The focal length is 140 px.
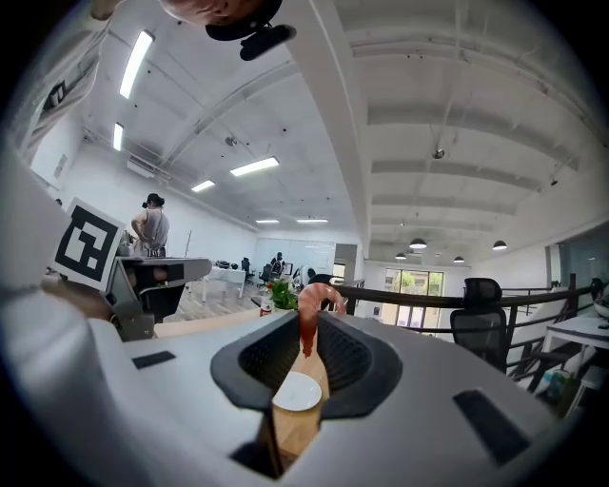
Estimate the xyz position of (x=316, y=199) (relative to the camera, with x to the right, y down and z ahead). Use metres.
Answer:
(0.339, -1.629, 5.305)

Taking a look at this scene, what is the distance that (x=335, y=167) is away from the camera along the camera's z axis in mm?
3510

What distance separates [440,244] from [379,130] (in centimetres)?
615.9

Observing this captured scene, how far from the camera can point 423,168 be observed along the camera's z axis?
271.5 cm

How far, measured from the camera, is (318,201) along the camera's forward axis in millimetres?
5454

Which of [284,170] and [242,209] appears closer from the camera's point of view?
[284,170]

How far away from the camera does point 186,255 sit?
14.942 ft

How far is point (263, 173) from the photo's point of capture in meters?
4.134

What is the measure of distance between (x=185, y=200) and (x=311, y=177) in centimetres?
494.7

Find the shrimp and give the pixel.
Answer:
[319, 297]

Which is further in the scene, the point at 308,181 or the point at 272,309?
the point at 308,181

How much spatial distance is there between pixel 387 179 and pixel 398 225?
2597mm

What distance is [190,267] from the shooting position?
15.2 cm

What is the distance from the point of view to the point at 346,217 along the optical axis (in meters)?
6.257

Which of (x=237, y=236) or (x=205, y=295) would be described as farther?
(x=237, y=236)

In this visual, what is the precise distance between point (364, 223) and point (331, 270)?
353.9 centimetres

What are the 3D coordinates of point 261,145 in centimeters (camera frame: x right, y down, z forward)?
(-111.0, -234.0, 299.2)

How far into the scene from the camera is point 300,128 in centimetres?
247.7
